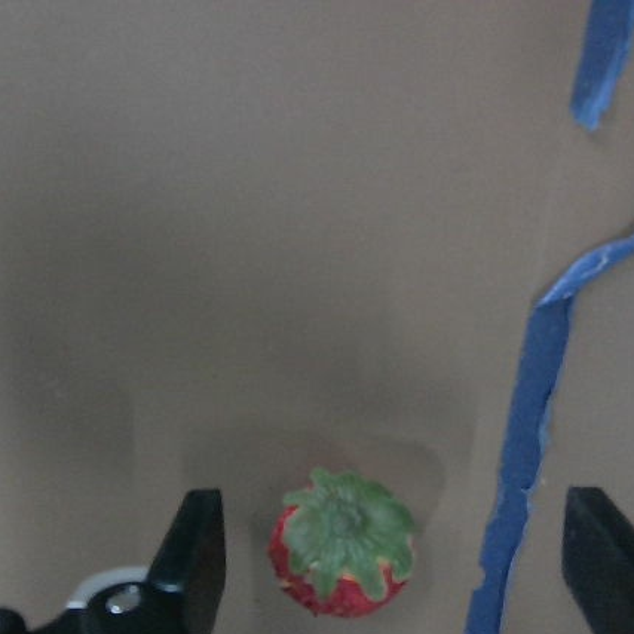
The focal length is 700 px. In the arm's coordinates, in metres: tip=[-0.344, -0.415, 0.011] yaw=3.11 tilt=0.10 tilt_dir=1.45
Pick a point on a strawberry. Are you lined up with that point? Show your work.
Strawberry: at (342, 545)
Where the gripper would land: (393, 522)
Error right in the picture ~ -0.012 m
Error up in the picture ~ -0.003 m
Picture right, in the arm's axes = (cos(yaw), sin(yaw)) = (cos(3.11), sin(3.11)) = (-1.000, 0.032)
Picture up, in the arm's axes = (-sin(yaw), cos(yaw)) = (-0.032, -1.000)
Move = error right * picture right + error up * picture up = -0.012 * (-1.000, 0.032) + (-0.003) * (-0.032, -1.000) = (0.012, 0.003) m
Target = tip + move = (-0.344, -0.415) + (0.012, 0.003) = (-0.332, -0.412) m
Length of the move = sqrt(0.012**2 + 0.003**2) = 0.012 m
Lined up (within 0.02 m)? 0.012 < 0.02, so yes
